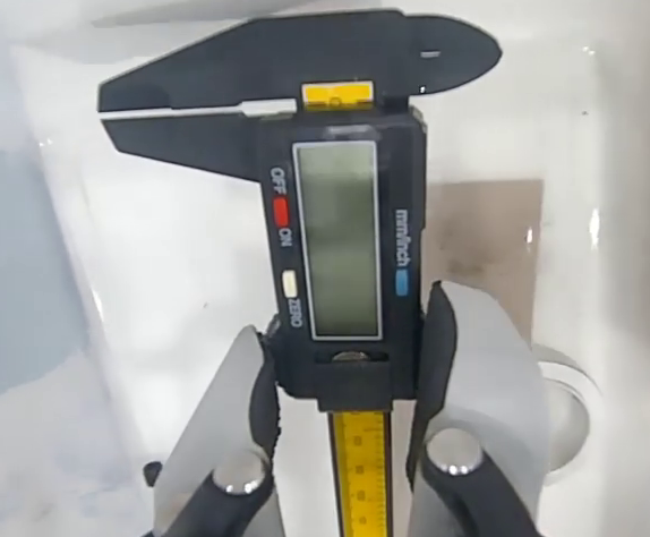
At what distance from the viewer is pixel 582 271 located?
17.1 cm

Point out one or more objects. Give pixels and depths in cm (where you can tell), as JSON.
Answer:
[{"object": "caliper", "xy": [339, 243], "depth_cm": 10.5}, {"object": "pale ring", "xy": [565, 400]}]

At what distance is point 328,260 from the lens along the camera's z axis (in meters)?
0.106

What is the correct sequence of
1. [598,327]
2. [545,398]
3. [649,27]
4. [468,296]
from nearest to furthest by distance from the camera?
[545,398] → [468,296] → [649,27] → [598,327]

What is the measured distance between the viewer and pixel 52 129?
0.170m

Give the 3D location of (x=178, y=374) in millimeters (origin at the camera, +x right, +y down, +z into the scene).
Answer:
(-51, 37, 188)

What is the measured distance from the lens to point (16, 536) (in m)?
0.142

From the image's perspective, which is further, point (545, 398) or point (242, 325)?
point (242, 325)

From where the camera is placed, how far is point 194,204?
0.173 metres

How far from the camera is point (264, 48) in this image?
0.099 metres

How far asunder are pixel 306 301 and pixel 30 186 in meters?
0.113

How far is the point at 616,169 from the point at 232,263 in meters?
0.121

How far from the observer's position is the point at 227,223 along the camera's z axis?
6.85 inches

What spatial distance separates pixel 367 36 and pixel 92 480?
17.8cm

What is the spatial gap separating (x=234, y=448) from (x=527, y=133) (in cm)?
12.5

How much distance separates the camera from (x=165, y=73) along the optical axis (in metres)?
0.103

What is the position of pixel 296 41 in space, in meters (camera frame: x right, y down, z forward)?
(-0.005, -0.039, 0.098)

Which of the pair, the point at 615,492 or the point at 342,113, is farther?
the point at 615,492
